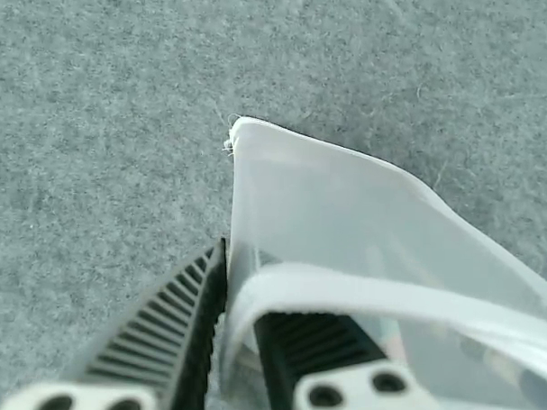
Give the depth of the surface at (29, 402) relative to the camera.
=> 0.066 m from the camera.
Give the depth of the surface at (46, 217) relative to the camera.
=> 0.272 m from the camera.
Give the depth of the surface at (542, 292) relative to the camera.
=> 0.301 m from the camera.
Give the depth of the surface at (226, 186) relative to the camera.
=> 0.295 m from the camera.
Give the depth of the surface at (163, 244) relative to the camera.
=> 0.280 m from the camera.
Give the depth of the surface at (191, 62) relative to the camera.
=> 0.310 m from the camera.
